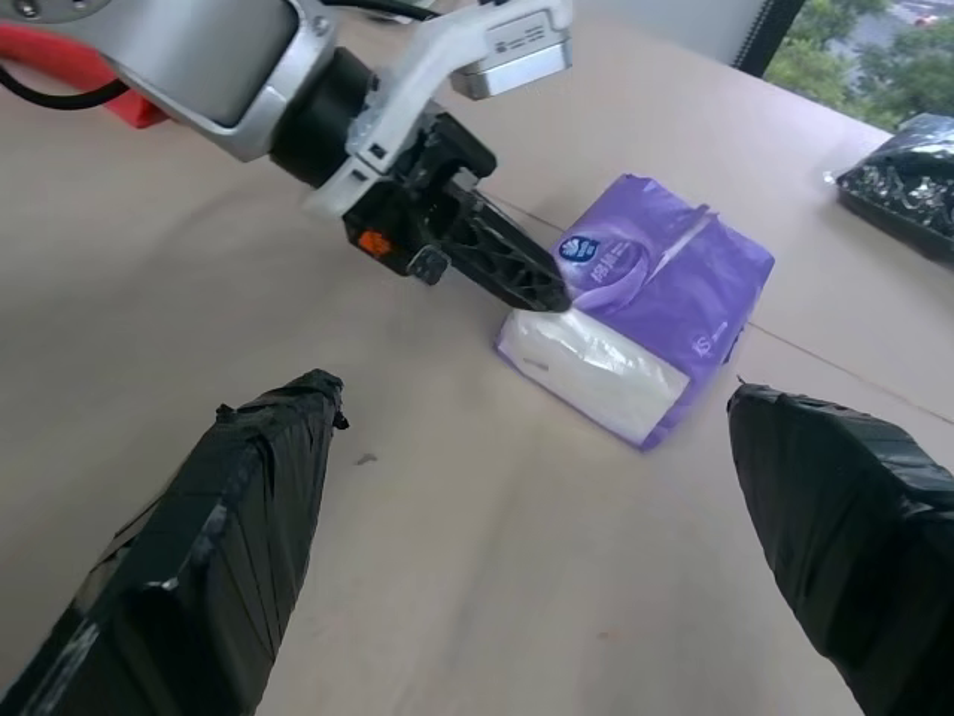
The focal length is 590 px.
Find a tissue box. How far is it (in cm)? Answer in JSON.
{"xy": [664, 282], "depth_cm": 25.1}
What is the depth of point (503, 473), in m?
0.236
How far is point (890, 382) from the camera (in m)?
0.318
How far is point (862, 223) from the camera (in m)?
0.429
